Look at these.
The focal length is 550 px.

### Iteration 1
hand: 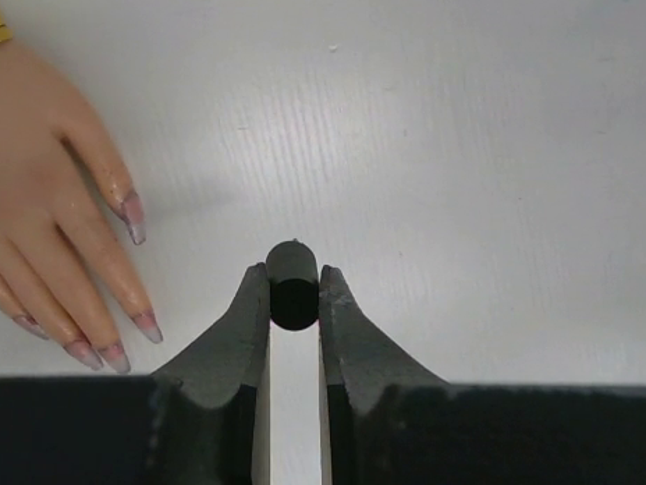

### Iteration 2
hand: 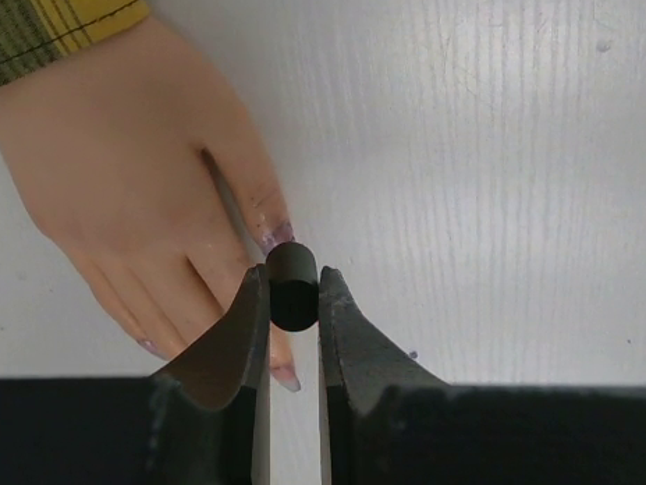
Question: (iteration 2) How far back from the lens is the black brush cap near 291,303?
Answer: 14.1 centimetres.

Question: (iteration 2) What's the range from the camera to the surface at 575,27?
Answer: 17.8 centimetres.

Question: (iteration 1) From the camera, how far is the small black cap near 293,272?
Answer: 14.7 centimetres.

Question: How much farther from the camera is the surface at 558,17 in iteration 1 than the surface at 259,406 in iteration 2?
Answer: 23.9 centimetres.

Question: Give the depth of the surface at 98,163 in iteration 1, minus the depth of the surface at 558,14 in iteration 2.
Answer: 6.6 centimetres.

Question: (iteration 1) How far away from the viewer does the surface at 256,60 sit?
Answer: 27.0 centimetres.

